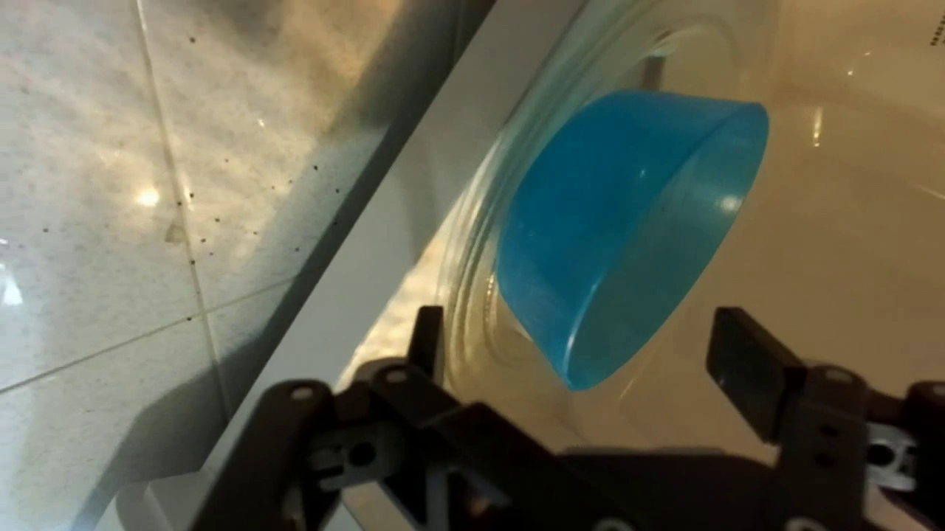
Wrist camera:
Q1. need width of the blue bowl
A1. 95 mm

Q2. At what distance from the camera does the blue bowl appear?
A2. 162 mm

